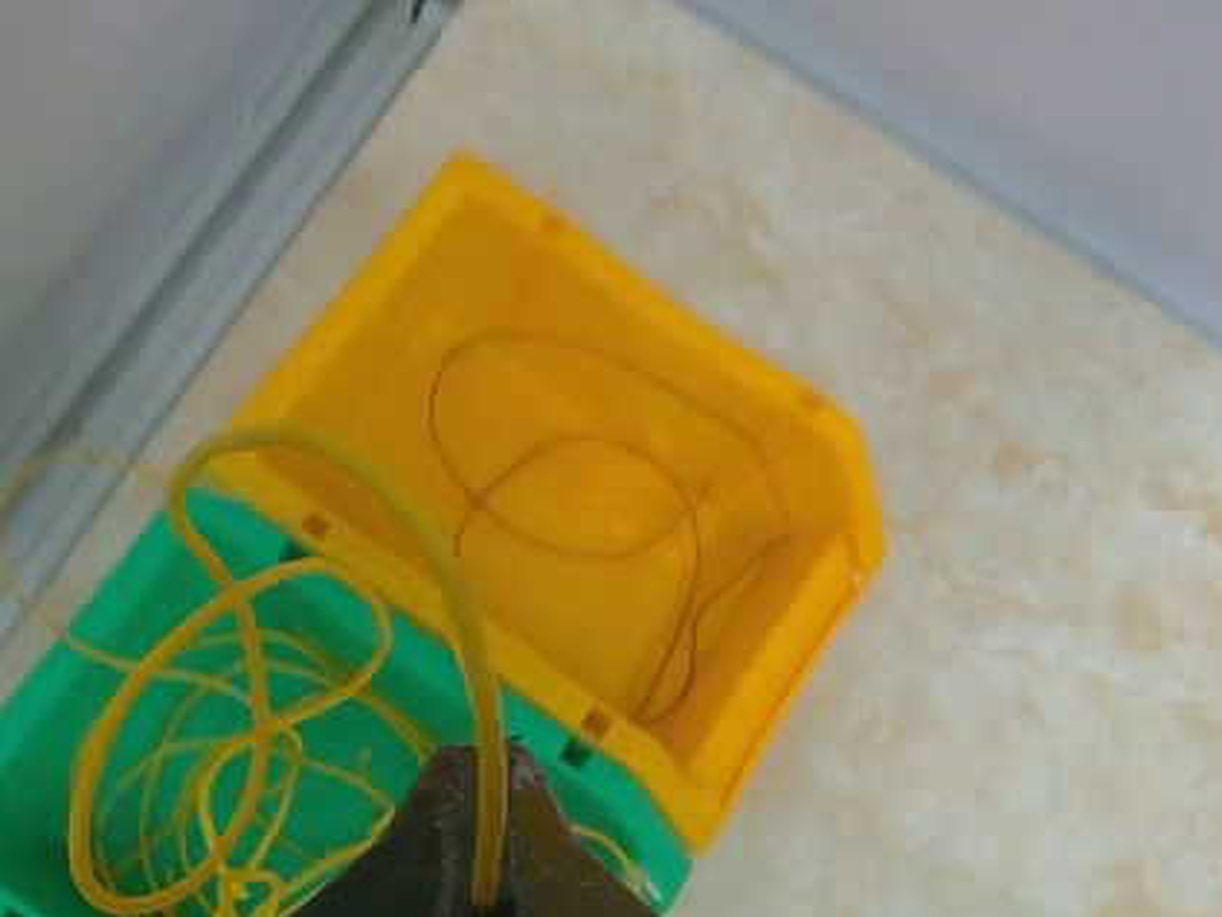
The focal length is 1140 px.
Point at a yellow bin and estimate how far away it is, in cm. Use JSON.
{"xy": [654, 509], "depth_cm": 38.7}
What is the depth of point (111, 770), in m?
0.35
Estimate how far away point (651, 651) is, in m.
0.38
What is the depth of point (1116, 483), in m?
0.42
